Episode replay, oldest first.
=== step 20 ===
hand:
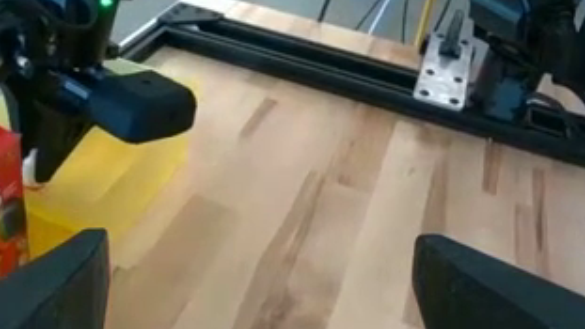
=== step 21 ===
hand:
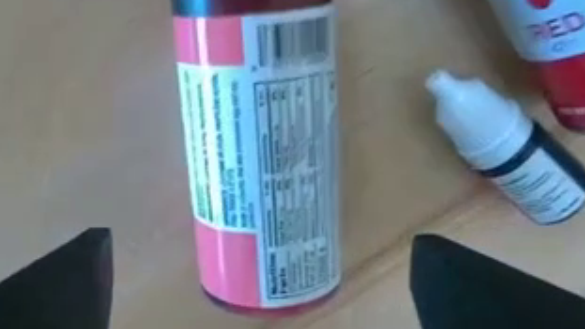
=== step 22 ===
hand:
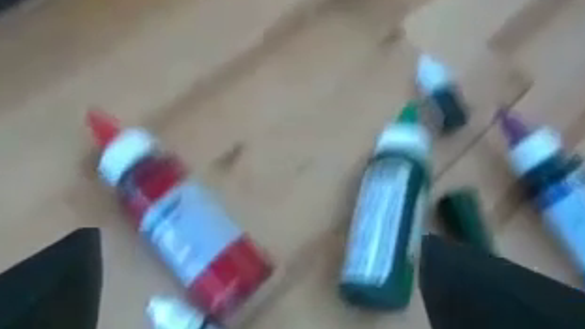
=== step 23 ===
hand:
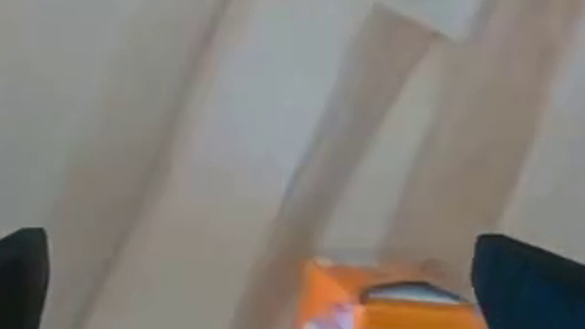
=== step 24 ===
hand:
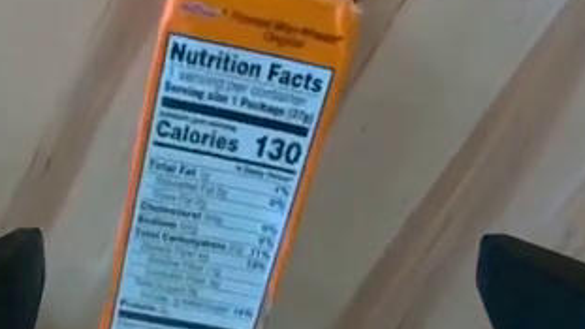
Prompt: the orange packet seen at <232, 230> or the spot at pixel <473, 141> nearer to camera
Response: orange packet seen at <232, 230>

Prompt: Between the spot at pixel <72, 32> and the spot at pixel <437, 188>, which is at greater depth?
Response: spot at pixel <437, 188>

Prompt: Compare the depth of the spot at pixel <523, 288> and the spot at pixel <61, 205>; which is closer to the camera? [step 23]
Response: spot at pixel <523, 288>

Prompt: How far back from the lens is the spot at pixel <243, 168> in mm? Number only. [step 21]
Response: 123

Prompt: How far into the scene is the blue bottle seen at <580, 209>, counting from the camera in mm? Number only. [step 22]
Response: 345

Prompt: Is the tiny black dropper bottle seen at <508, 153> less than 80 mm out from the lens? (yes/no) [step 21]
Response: No.

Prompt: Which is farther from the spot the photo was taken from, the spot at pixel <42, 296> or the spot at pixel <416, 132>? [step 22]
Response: spot at pixel <416, 132>

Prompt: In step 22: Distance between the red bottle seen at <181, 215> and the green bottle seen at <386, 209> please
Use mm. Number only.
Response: 100

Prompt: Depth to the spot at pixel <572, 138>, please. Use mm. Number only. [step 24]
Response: 227

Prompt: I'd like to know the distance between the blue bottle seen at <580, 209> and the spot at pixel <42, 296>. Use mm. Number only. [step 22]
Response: 326

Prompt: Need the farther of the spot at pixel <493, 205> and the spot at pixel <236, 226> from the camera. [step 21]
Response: spot at pixel <493, 205>

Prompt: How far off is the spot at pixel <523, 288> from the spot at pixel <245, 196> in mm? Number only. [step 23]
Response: 160

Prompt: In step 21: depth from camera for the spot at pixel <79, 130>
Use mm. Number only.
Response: 150

